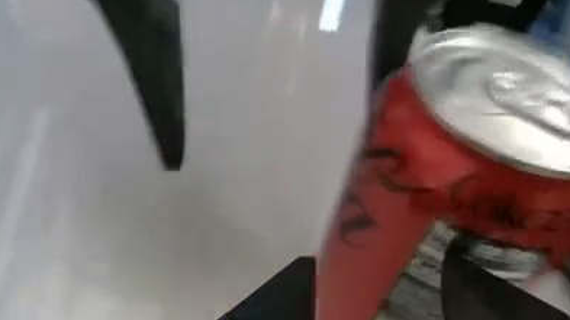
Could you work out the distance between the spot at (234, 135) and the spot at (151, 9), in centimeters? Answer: 11.1 cm
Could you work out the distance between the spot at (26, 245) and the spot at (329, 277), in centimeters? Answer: 12.9 cm
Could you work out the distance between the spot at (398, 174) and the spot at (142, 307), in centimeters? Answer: 12.6 cm
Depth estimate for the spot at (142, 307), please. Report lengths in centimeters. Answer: 18.7 cm
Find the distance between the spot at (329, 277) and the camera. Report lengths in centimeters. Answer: 14.7 cm
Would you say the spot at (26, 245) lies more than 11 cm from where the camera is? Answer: yes
